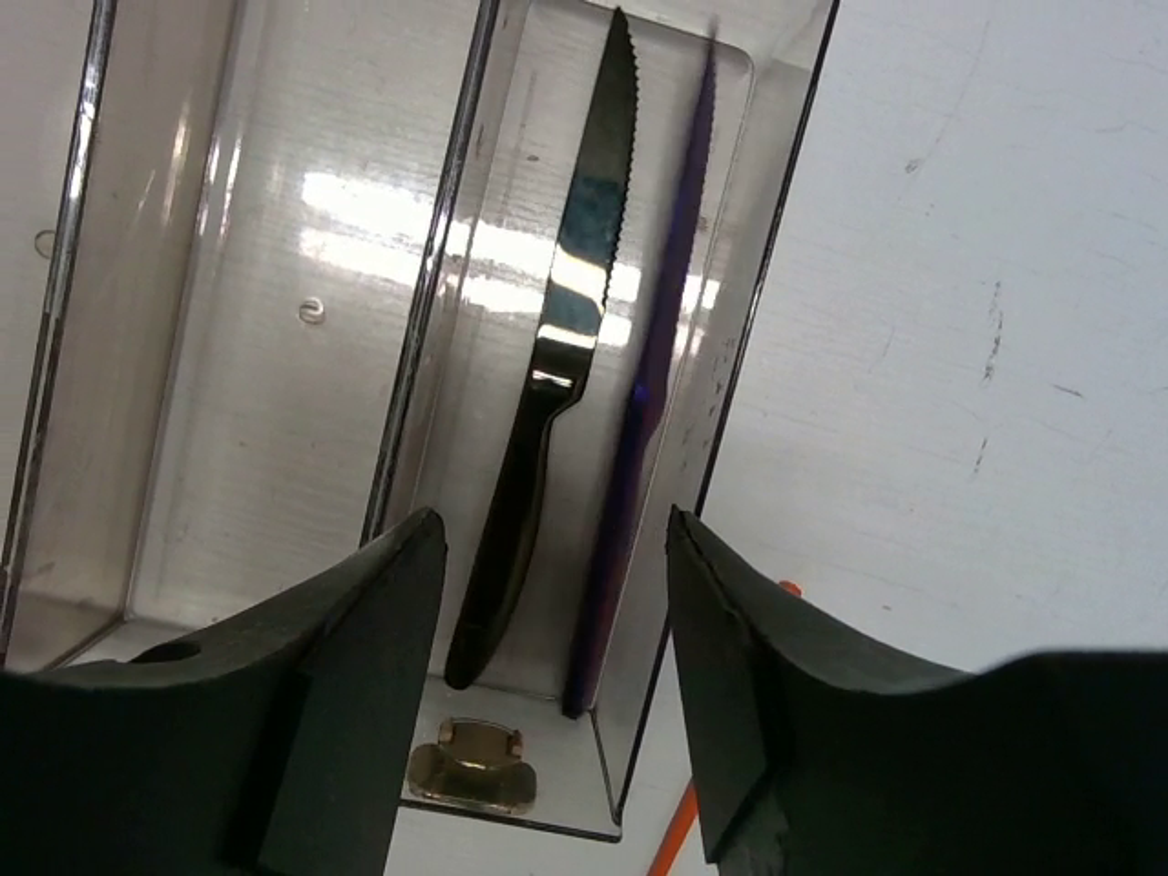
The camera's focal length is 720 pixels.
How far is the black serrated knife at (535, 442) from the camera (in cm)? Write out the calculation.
Physical size ≈ 20.3 cm
Endpoints: (475, 680), (634, 61)
Size in pixels = √((634 − 475)² + (680 − 61)²) = 639 px
Distance from the camera = focal length × physical size ÷ size in pixels = 720 × 20.3 ÷ 639 = 22.9 cm
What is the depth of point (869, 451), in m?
0.244
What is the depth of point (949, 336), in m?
0.241
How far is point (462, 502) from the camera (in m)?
0.234
